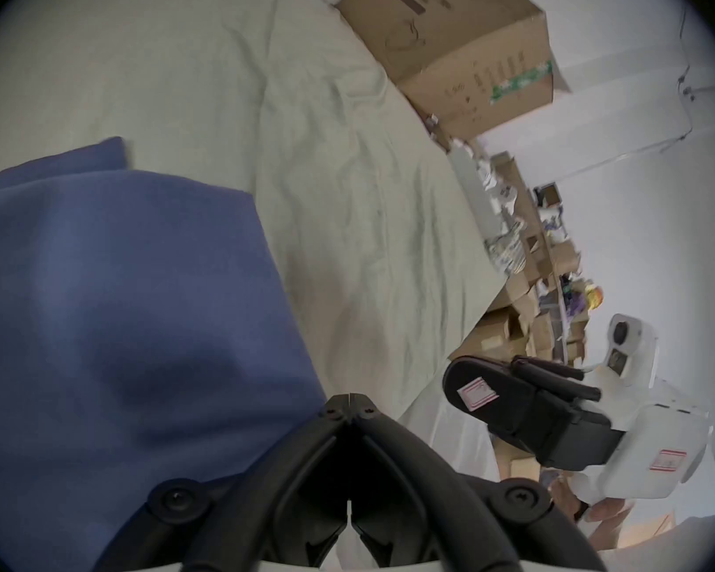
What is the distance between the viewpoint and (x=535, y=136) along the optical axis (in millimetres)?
1785

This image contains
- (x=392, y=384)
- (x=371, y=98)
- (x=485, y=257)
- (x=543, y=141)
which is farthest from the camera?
(x=543, y=141)

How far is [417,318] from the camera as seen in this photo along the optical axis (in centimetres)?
24.0

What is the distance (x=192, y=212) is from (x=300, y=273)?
71 millimetres

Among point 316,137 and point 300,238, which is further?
point 316,137

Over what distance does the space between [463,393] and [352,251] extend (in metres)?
0.126

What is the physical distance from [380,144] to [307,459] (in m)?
0.334

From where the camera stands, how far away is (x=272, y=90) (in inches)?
6.68

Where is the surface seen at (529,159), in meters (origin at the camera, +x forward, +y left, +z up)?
(1.973, -1.774, 1.313)

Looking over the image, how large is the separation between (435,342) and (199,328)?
0.230 m

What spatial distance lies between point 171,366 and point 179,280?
3.8 centimetres

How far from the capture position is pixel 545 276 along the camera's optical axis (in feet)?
4.706

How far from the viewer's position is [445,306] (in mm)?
300

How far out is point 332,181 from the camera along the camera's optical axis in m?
0.195

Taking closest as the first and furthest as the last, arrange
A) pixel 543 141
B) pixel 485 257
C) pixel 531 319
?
1. pixel 485 257
2. pixel 531 319
3. pixel 543 141

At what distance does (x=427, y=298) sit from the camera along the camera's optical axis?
0.877 ft

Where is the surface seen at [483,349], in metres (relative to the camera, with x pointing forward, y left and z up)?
(1.147, -0.643, -0.318)

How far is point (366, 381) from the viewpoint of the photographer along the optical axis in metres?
0.167

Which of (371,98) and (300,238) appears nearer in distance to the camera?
(300,238)

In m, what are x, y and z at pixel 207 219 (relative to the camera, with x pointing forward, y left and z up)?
(0.110, 0.076, 0.034)

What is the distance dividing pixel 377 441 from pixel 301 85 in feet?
0.988

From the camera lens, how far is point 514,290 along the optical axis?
101.9 cm

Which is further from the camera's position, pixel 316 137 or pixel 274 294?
pixel 316 137
